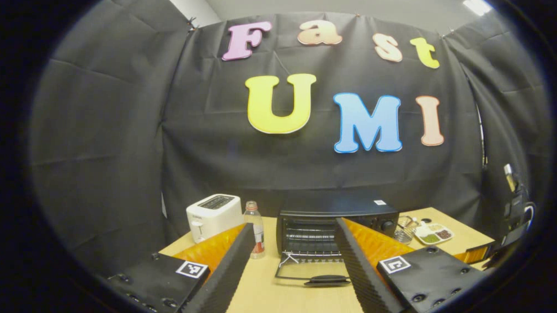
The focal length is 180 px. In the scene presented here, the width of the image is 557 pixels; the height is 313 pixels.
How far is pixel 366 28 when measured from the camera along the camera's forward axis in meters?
0.719

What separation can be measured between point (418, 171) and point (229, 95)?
1.101 meters

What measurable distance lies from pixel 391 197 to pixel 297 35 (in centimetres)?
114.1

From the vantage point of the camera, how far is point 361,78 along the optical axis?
752 mm

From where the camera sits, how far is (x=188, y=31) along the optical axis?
859 millimetres

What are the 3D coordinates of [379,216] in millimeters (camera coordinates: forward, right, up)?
(411, 279, -197)

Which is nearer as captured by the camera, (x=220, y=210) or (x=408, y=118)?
(x=220, y=210)

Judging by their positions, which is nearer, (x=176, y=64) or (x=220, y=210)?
(x=220, y=210)

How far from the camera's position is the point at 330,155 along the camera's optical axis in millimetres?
785

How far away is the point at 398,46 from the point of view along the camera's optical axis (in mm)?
692

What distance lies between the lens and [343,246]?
0.365 ft

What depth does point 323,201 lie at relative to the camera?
0.545 meters

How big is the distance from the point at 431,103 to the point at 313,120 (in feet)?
2.405

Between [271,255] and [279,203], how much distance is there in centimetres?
34.2

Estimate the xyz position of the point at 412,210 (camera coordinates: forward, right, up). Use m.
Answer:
(0.708, 0.714, -0.354)

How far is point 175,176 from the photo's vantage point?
2.908 ft

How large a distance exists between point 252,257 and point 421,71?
1.360 meters

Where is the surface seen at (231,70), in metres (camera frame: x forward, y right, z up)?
(0.847, -0.267, 0.537)

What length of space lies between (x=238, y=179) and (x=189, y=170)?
293 mm

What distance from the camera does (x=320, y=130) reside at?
2.584ft

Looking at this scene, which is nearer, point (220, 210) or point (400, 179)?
point (220, 210)
